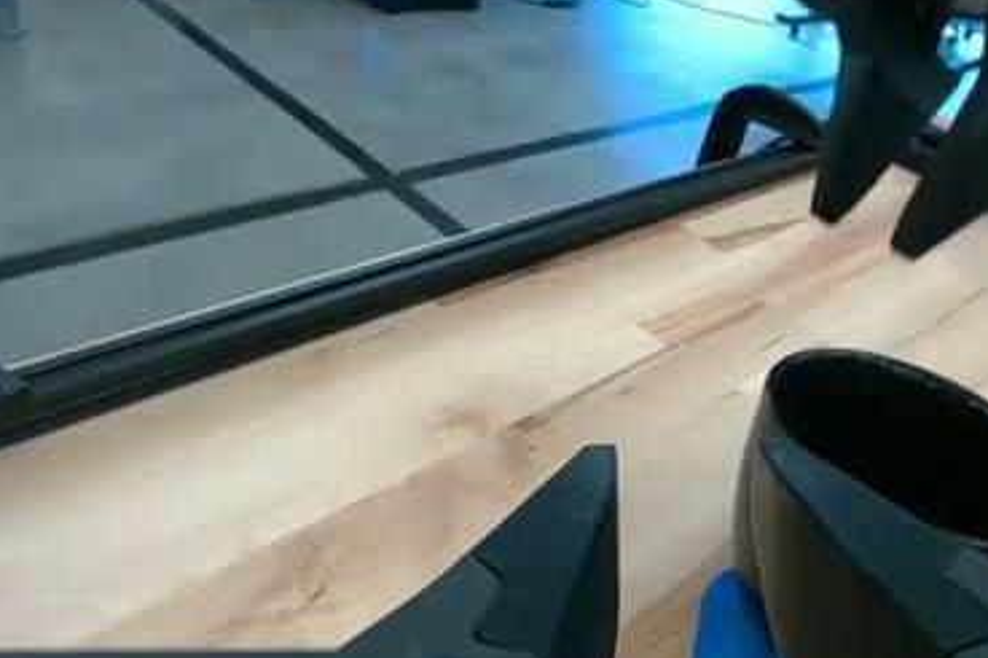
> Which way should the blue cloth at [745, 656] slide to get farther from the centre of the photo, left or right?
Right
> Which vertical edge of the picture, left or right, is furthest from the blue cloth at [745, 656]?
Left
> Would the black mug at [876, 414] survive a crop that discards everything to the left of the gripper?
Yes
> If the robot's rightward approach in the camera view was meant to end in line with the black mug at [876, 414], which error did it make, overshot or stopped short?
Stopped short
